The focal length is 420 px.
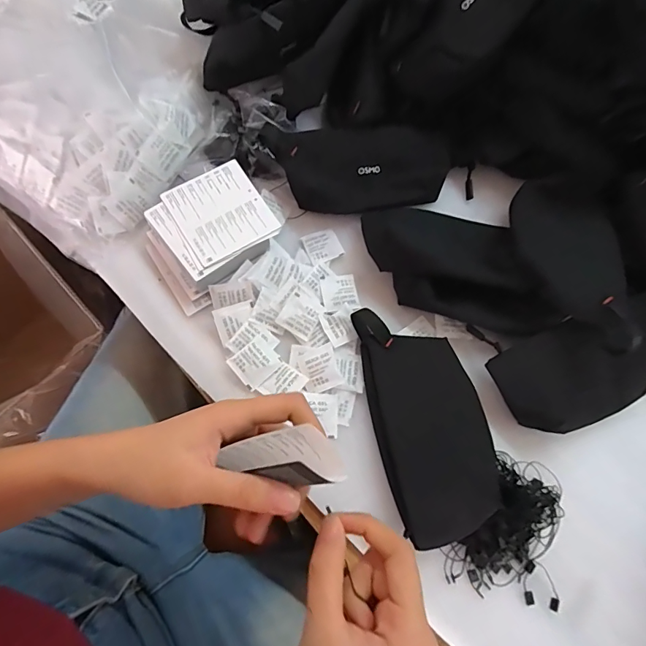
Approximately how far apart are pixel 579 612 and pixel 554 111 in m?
0.496

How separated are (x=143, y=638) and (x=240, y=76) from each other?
1.892ft

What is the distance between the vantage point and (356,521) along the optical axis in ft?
0.802

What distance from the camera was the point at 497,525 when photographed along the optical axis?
36.7 centimetres

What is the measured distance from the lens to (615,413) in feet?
1.368

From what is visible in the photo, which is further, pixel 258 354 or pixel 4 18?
pixel 4 18

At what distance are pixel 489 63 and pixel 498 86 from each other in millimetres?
26

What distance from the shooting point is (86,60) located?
0.454m

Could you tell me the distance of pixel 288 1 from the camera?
0.462m

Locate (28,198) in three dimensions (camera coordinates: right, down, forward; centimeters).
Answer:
(-32.1, -13.6, 45.9)

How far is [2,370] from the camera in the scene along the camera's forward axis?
105.8cm

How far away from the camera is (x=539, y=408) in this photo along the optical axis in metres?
0.388

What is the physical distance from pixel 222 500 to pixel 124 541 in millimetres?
248

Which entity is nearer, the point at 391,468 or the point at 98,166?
the point at 391,468

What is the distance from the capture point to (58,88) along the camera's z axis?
0.468 meters

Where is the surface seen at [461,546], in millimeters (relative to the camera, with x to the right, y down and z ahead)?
(124, 200, 376)

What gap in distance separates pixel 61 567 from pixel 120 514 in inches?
2.51

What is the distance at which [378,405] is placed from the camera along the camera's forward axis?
15.88 inches

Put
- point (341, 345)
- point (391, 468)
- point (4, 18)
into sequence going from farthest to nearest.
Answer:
1. point (4, 18)
2. point (341, 345)
3. point (391, 468)

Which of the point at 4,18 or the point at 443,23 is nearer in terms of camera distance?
the point at 443,23

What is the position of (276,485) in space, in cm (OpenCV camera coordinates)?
(-2.6, 8.9, 23.1)

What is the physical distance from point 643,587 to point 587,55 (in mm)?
517

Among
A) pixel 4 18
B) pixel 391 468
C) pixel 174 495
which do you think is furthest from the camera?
pixel 4 18
